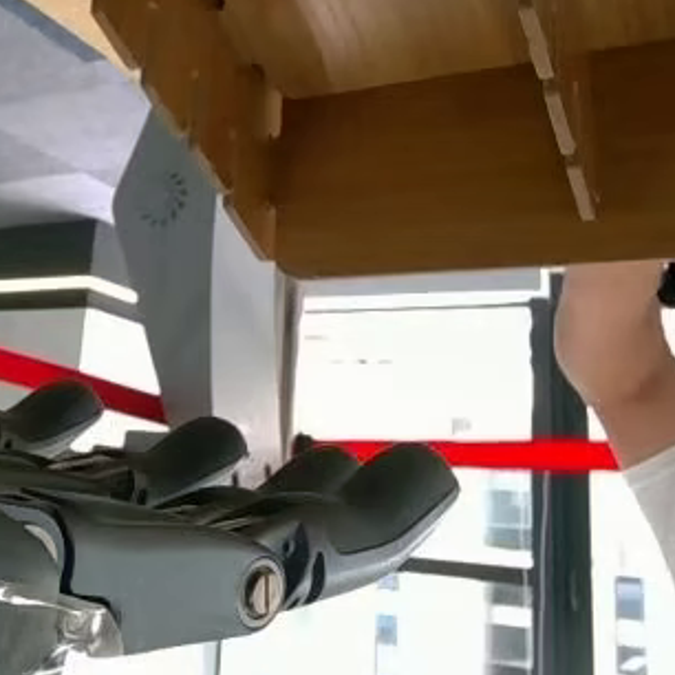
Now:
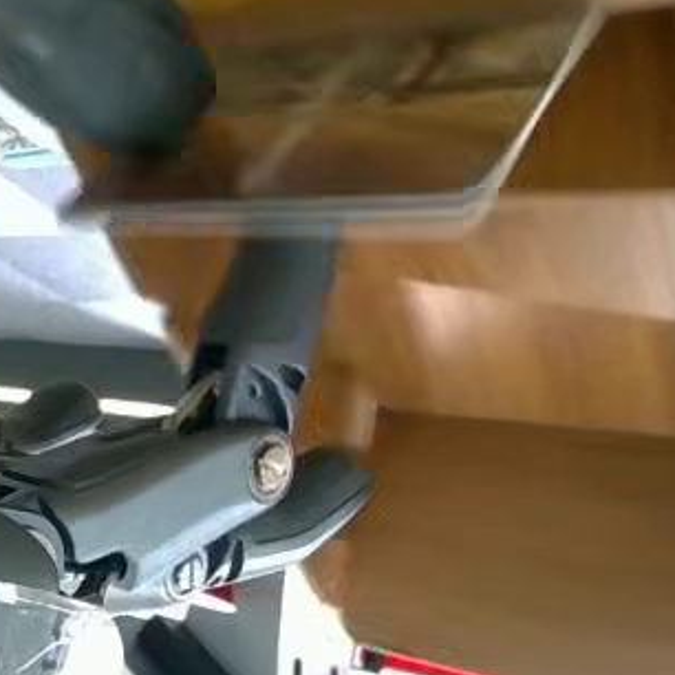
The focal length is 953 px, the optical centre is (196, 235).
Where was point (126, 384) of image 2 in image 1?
[37, 261]
